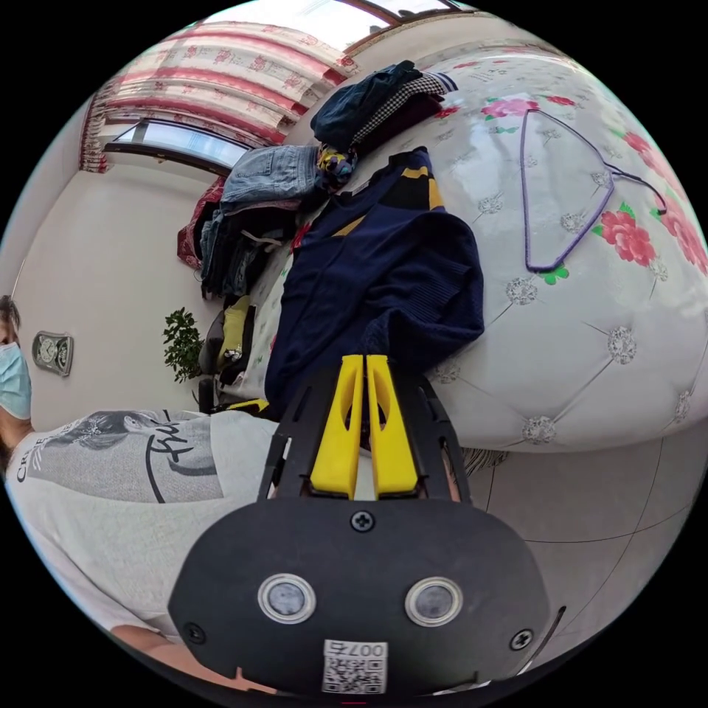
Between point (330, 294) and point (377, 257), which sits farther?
point (330, 294)

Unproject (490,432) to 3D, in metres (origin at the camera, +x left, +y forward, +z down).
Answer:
(-0.152, 0.195, 0.082)

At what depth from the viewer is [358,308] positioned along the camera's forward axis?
0.362 metres

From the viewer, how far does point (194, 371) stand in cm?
120.0

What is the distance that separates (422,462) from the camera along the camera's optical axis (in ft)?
0.209

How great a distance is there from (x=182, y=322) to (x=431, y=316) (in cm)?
152.7

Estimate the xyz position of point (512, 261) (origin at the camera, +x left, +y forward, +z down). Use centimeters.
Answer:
(-19.4, 19.4, -12.1)

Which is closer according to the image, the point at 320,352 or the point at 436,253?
the point at 436,253

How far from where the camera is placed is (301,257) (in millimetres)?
621

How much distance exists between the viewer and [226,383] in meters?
0.957

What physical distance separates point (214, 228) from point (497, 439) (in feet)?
4.147

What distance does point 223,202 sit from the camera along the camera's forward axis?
0.540 metres

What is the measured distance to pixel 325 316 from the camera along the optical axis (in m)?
0.441

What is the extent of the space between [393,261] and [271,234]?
2.599 feet

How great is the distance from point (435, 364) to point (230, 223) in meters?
1.053

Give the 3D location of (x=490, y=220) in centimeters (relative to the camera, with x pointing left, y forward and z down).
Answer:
(-19.2, 21.6, -19.6)

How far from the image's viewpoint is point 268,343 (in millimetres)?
732

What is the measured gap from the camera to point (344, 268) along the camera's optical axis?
412mm

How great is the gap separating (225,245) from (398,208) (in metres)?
0.944

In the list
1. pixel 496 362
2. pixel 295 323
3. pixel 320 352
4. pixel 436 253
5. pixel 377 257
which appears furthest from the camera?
pixel 295 323

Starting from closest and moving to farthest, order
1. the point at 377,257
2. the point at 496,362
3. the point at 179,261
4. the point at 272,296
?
the point at 496,362 < the point at 377,257 < the point at 272,296 < the point at 179,261

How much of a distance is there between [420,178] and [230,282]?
1137mm

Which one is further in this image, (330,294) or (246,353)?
(246,353)
